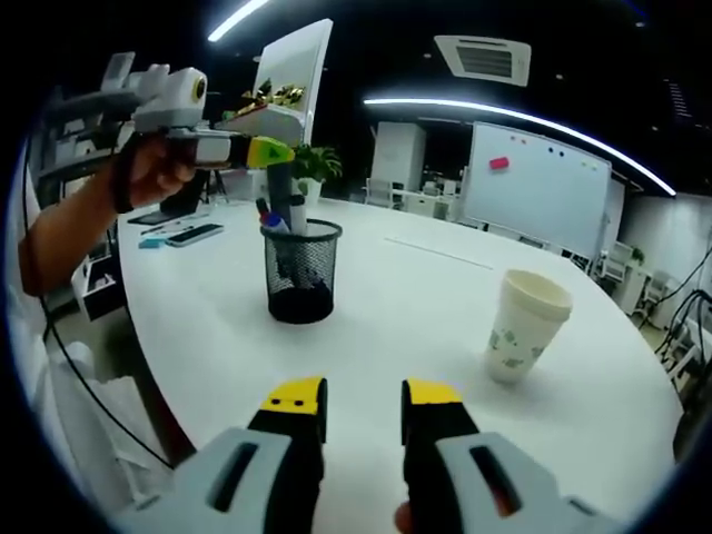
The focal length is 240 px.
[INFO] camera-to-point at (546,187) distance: 939 millimetres
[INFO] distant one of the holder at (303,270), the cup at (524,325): the holder
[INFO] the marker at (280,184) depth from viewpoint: 207 millimetres
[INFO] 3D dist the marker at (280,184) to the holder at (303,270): 88 millimetres
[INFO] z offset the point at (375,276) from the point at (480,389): 217 millimetres
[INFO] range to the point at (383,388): 173 millimetres
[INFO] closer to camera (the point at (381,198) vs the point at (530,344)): the point at (530,344)
